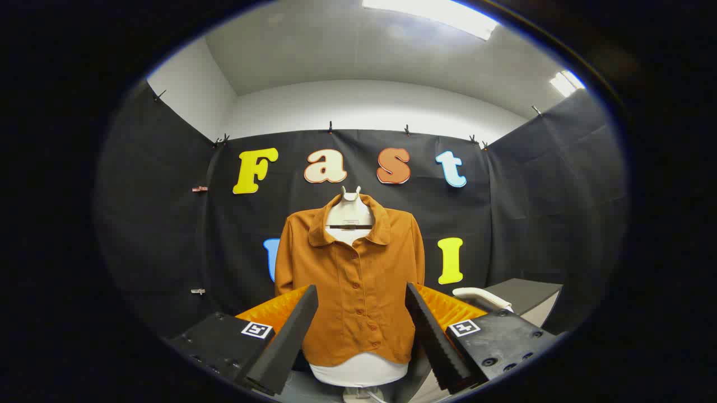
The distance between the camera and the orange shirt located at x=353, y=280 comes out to 46 cm.
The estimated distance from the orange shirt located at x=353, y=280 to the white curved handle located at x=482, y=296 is 42 cm.
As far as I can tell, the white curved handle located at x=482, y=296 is 43 cm from the camera.
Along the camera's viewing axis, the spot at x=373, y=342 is 38 cm out.
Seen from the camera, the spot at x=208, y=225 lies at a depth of 83 cm.
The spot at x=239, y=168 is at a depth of 94 cm.
